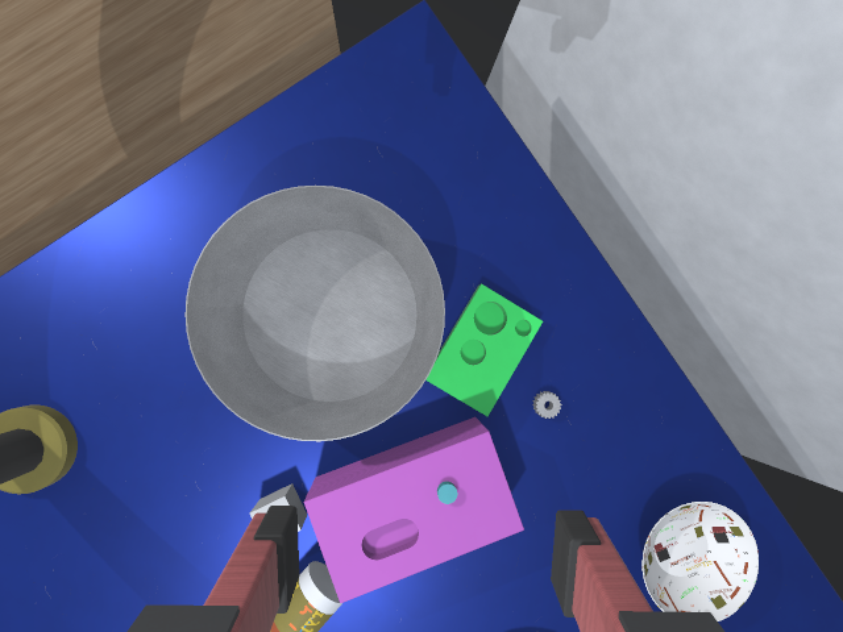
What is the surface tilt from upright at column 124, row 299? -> Roughly 90 deg.
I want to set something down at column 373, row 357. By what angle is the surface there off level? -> Roughly 0 deg.
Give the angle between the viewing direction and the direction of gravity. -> Roughly 4 deg.
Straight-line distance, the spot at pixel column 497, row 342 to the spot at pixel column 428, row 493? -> Roughly 7 in.
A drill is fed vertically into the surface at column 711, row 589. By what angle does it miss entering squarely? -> Roughly 44 deg.
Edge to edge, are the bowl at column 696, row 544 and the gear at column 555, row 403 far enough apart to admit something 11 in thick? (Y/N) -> N.
